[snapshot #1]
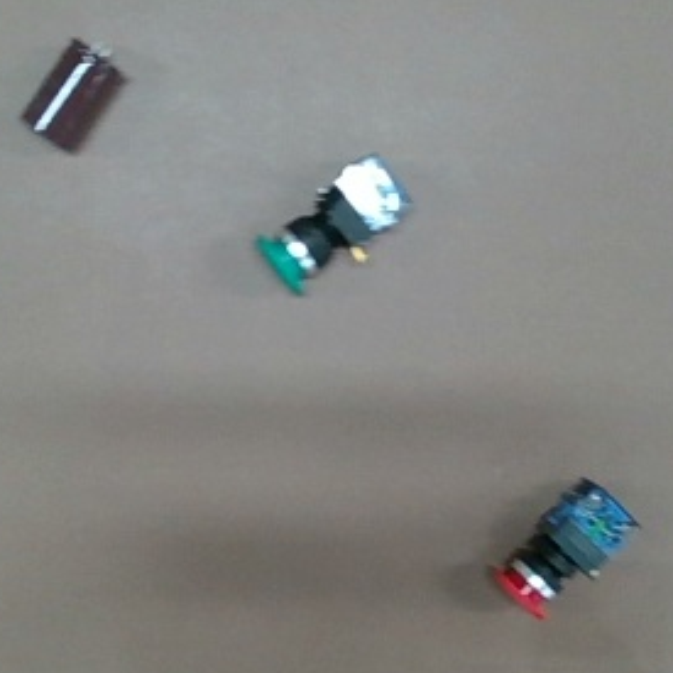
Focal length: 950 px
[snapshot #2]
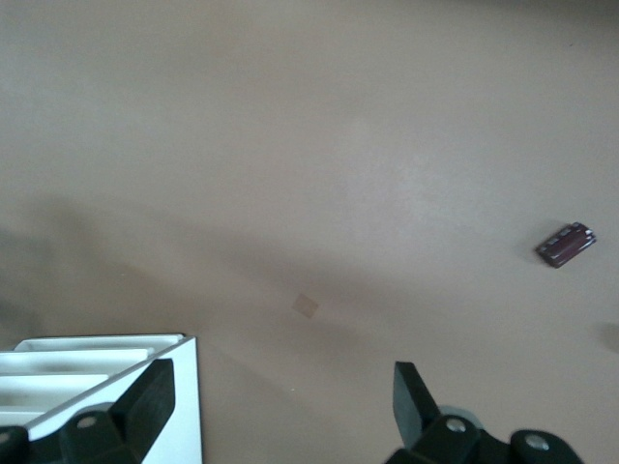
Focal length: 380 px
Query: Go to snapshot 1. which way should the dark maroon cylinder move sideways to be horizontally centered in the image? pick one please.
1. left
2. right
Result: 2.
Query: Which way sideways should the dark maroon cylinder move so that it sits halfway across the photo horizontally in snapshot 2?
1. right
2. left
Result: 2.
